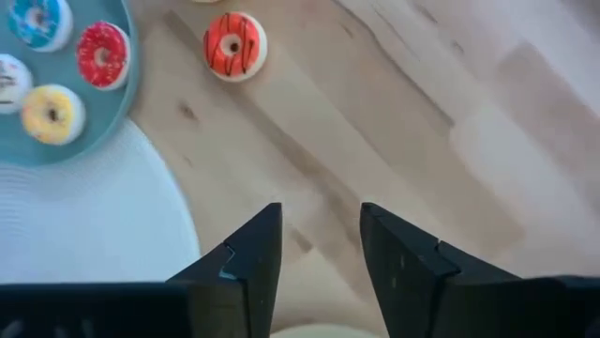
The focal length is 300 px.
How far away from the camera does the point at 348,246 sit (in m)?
0.24

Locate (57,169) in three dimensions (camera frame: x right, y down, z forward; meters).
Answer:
(-0.215, 0.001, 0.268)

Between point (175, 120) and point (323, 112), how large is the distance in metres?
0.12

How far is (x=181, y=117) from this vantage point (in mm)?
251

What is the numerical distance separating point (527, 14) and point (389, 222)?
8.64 inches

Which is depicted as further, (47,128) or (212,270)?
(47,128)

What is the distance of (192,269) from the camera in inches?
2.41

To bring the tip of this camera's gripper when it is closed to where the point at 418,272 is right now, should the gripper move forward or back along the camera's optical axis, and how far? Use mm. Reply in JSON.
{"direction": "back", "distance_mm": 41}

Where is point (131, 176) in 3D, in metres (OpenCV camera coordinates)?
(-0.144, 0.007, 0.261)

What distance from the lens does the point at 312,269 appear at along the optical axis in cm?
25.1

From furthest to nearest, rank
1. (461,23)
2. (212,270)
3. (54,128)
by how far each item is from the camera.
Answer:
(54,128) > (461,23) > (212,270)

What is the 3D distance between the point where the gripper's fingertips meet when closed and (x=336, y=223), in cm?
13.9

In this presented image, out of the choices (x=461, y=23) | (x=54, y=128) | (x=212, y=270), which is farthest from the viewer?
(x=54, y=128)

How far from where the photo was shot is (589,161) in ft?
0.71

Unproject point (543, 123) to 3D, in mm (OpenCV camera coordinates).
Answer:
(176, -33, 217)

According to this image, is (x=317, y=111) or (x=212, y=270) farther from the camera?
(x=317, y=111)

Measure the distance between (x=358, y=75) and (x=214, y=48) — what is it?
10.8 centimetres

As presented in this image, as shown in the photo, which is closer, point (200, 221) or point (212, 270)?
point (212, 270)

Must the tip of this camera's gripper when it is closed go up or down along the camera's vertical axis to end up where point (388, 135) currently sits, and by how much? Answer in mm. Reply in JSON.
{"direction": "up", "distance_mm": 44}

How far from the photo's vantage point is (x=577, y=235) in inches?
8.74

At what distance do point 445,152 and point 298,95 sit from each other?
120 millimetres

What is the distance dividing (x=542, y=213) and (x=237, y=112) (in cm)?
24.4

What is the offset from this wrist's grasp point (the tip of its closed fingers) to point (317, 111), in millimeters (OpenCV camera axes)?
(4, -63, 127)

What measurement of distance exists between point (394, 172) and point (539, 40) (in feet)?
0.44

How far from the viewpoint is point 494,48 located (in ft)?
0.71

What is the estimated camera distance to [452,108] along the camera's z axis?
224mm

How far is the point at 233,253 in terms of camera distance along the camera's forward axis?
6.8 centimetres
